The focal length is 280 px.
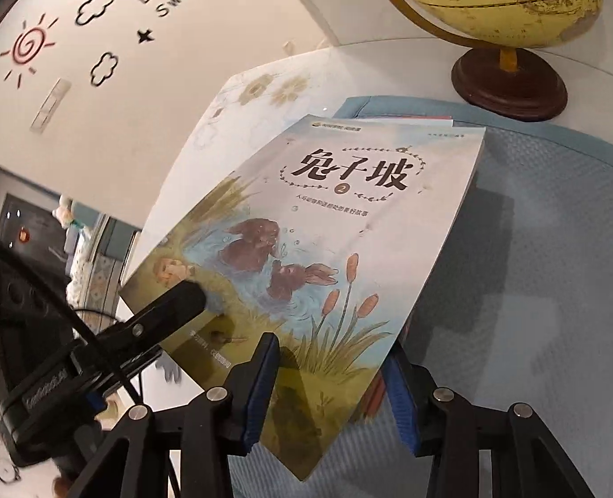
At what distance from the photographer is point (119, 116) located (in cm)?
95.6

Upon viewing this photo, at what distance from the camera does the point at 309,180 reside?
0.178 metres

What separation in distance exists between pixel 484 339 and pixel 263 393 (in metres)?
0.151

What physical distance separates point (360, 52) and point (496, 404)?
1.516 ft

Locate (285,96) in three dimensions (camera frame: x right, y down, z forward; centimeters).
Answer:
(-3.8, -24.8, 39.7)

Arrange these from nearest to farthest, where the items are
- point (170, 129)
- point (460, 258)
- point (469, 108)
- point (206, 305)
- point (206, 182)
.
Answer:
point (206, 305) < point (460, 258) < point (469, 108) < point (206, 182) < point (170, 129)

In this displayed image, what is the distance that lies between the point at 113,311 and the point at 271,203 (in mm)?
1575

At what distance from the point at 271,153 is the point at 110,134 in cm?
125.3

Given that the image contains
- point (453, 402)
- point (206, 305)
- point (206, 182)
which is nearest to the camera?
point (453, 402)

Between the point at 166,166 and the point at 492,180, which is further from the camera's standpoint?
the point at 166,166

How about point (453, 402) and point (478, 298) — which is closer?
point (453, 402)

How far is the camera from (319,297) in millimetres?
125

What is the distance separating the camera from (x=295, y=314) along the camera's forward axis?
125 mm

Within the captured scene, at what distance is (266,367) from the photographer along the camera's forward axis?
89 mm

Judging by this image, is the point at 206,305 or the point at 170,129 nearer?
the point at 206,305

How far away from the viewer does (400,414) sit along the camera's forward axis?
7.1 cm

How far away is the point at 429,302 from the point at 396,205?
8.1 centimetres

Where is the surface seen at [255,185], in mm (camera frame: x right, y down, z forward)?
(-37, -46, 193)

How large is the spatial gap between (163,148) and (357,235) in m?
1.390

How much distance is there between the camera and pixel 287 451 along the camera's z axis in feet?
0.297

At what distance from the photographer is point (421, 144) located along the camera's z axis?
0.162 meters

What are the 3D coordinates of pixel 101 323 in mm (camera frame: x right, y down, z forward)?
(-1181, 385, 1207)

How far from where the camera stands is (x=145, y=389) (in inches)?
14.24
